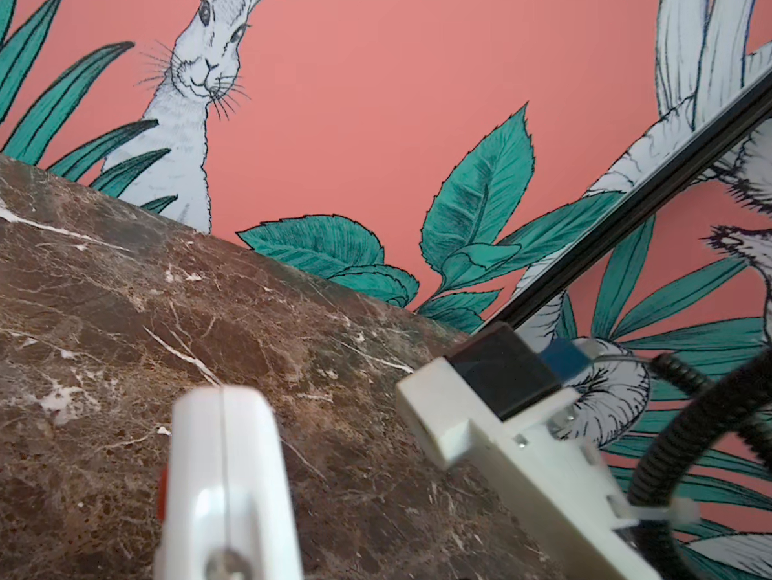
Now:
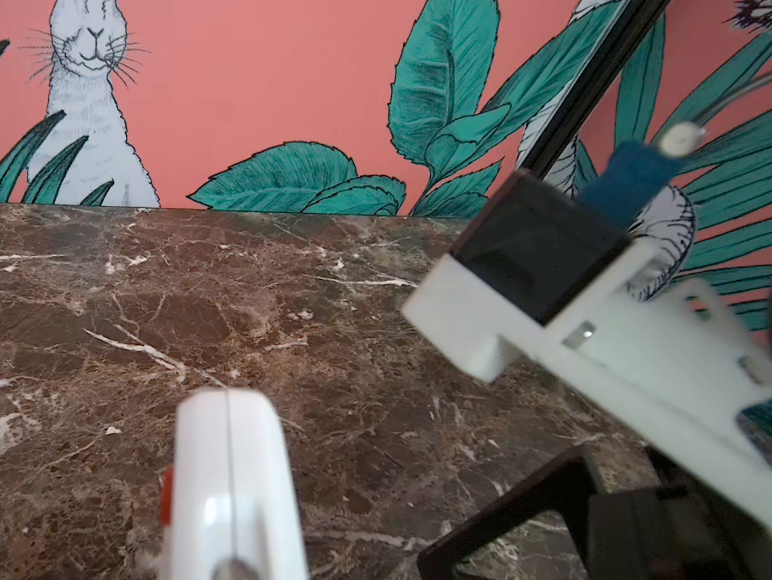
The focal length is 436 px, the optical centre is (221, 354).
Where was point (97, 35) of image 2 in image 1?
[211, 67]
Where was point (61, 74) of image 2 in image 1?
[168, 88]
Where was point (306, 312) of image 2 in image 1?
[332, 372]
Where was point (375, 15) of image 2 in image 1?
[440, 136]
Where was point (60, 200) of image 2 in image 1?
[125, 197]
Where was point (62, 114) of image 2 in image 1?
[155, 123]
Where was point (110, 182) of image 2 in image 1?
[174, 197]
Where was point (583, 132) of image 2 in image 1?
[572, 288]
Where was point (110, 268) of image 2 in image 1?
[170, 276]
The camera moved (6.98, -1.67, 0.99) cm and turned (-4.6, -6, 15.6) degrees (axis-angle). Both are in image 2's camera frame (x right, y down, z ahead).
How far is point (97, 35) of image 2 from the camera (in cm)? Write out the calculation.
Match in image 1: (211, 67)
Lens distortion: small, but non-square pixels can throw off triangulation
Estimated depth ≈ 38.2 cm
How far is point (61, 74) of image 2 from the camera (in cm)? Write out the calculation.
Match in image 1: (168, 88)
Lens distortion: small, but non-square pixels can throw off triangulation
Estimated depth ≈ 39.1 cm
